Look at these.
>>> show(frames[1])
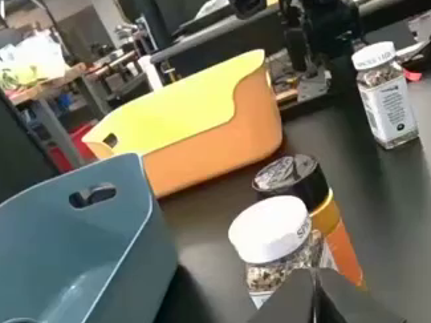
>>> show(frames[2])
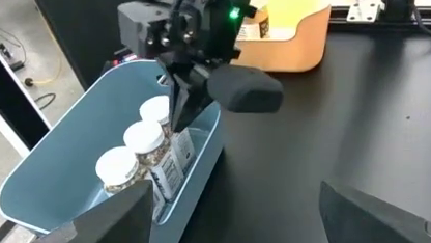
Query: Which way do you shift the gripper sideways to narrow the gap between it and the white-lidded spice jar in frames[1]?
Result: right
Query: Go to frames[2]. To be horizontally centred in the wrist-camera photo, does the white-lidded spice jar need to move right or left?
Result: right
